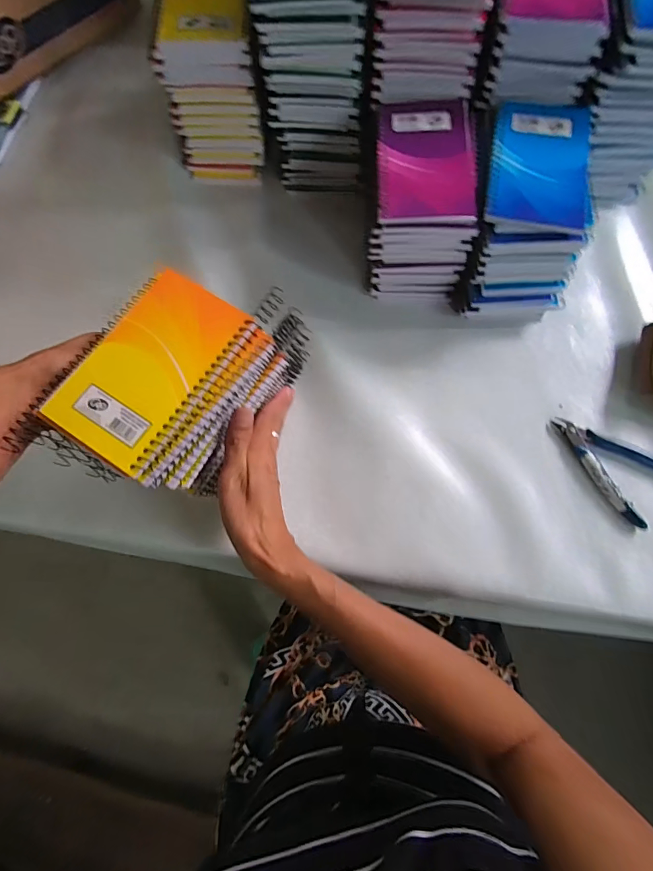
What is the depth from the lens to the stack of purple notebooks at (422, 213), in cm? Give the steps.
Edges: (429, 101), (417, 298)
Physical span parallel to the image plane ~ 19.9 cm
Apparent span = sqrt((429 - 417)**2 + (298 - 101)**2) = 197 px
Focal length ~ 410 px
Depth = focal length * physical span / apparent span = 410 * 19.9 / 197 = 41.4 cm
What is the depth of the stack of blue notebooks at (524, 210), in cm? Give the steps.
Edges: (546, 105), (517, 315)
Physical span parallel to the image plane ~ 20.8 cm
Apparent span = sqrt((546 - 517)**2 + (315 - 105)**2) = 212 px
Depth = focal length * physical span / apparent span = 410 * 20.8 / 212 = 40.2 cm
